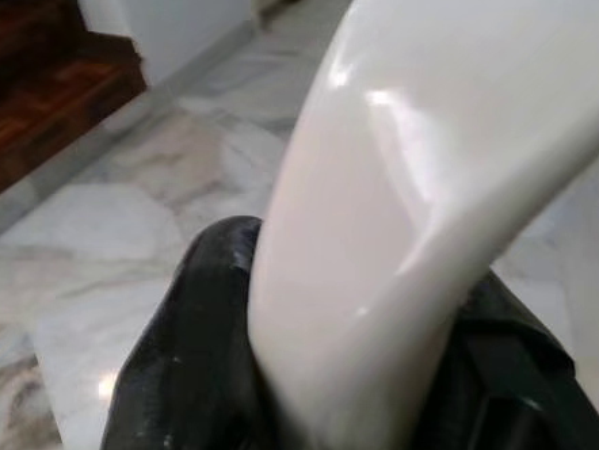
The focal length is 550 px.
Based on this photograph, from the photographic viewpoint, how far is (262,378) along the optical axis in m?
0.062

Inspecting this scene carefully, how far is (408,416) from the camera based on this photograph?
6.4 cm

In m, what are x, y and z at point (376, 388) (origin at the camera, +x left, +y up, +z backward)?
(-0.008, -0.017, -0.058)

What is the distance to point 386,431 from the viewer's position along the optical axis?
0.064m

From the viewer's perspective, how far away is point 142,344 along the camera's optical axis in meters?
0.062

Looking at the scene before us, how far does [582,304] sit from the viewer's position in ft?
3.081

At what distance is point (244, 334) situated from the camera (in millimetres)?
63

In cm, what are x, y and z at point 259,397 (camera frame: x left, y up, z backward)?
(0.5, -1.9, -6.0)

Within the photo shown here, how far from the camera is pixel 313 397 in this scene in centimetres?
5.9

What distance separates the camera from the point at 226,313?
63 millimetres

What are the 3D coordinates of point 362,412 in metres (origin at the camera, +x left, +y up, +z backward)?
(-0.007, -0.020, -0.060)

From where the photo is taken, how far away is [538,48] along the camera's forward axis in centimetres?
6.1
